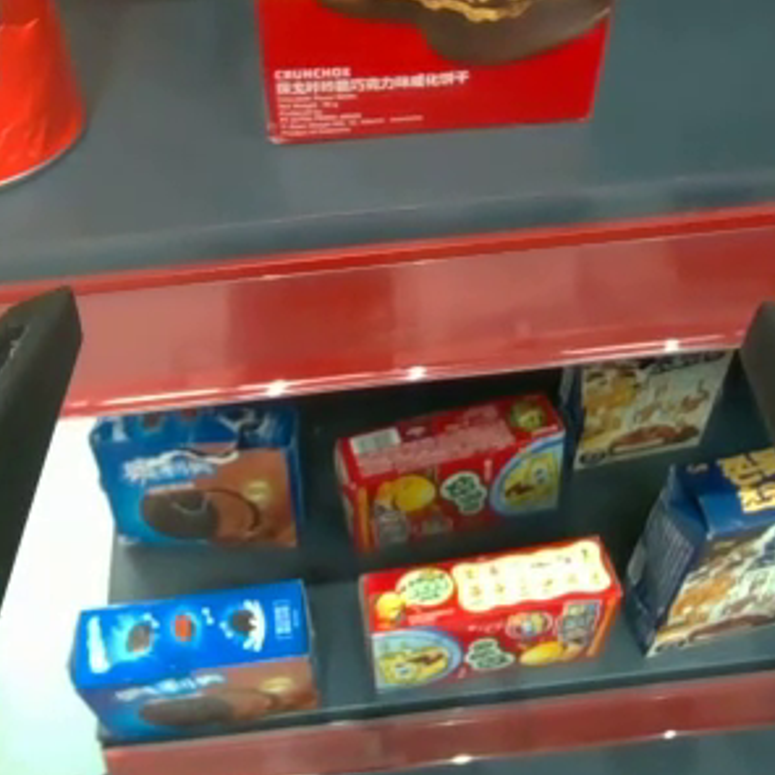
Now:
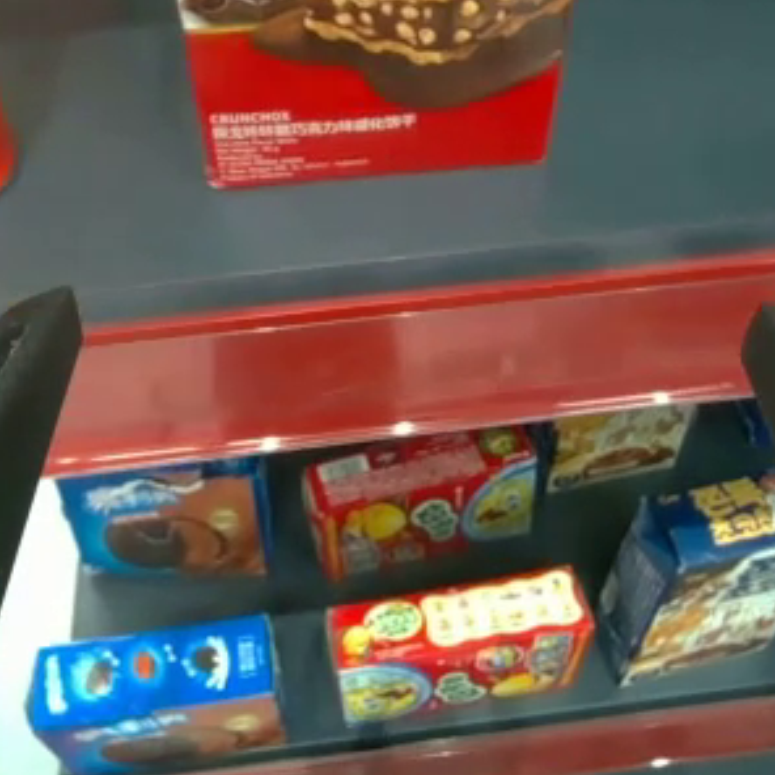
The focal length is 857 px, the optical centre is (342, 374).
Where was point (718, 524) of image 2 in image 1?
[746, 492]
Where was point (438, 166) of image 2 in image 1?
[488, 122]
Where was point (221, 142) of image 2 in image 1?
[283, 98]
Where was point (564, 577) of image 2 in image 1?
[592, 547]
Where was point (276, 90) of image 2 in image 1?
[338, 46]
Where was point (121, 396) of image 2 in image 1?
[190, 334]
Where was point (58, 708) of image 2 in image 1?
[101, 667]
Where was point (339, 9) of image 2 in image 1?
out of view
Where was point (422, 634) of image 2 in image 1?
[454, 600]
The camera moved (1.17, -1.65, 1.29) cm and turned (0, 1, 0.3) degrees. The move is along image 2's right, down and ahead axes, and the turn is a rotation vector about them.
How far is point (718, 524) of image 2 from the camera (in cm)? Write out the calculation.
Same point in image 1: (746, 492)
Lens distortion: small
Without the rotation = (746, 492) rotated by (0, -1, -0.3) degrees = (728, 489)
Disparity in y = 489 - 524 = -35 px
Pixels from centre = 489 - 374 = 115 px
Depth = (focal length * move down - pixels from centre * move ahead) / disparity = (857 * (-1.65) - 115 * 1.29) / (-35) = (-1414.05 - 148.35) / (-35) = -1562.4 / (-35) = 44.6 cm
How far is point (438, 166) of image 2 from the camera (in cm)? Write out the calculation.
Same point in image 1: (488, 122)
Lens distortion: small
Without the rotation = (488, 122) rotated by (0, -1, -0.3) degrees = (471, 122)
Disparity in y = 122 - 166 = -44 px
Pixels from centre = 122 - 374 = -252 px
Depth = (focal length * move down - pixels from centre * move ahead) / disparity = (857 * (-1.65) - (-252) * 1.29) / (-44) = (-1414.05 - (-325.08)) / (-44) = -1088.97 / (-44) = 24.7 cm
